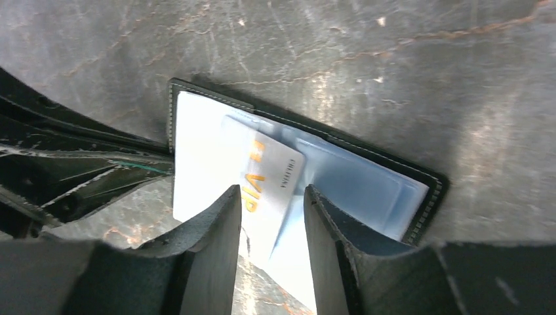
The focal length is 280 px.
Tell me how far into the scene the point at (273, 237) sits, measured from the camera. (in centimetres)
17.1 centimetres.
Tell me the distance between the point at (90, 33) and the point at (523, 210). (in centimetres)
28.9 centimetres.
What's the depth to the point at (523, 210), in centimetres?
11.3 centimetres.
Please determine how far apart the point at (436, 116) and the point at (273, 237) are. (in centimetres)
10.9 centimetres.
i need the depth for the point at (358, 239)
(in centimetres)
7.8 centimetres.
What's the depth of the point at (14, 17) in this frame, in centimetres?
26.6 centimetres.
Who's closer to the camera, the point at (138, 50) or the point at (436, 116)?
The point at (436, 116).
How far is the point at (90, 33) from me, looking through this camera, in centimetres?
21.7 centimetres.
